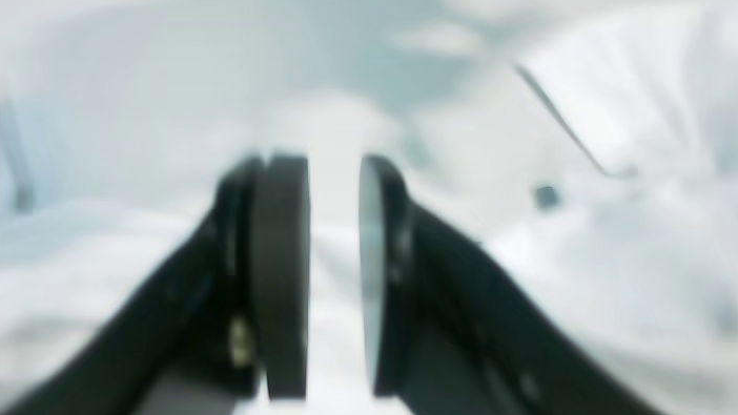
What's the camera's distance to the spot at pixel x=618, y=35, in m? 0.316 m
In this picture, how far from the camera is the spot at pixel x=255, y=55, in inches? 10.6 in
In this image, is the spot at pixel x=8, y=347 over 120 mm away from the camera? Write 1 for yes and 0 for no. 1
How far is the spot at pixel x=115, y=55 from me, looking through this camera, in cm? 25.7 cm
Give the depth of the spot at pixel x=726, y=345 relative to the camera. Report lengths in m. 0.268 m
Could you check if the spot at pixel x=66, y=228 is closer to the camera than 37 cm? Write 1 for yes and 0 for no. 1
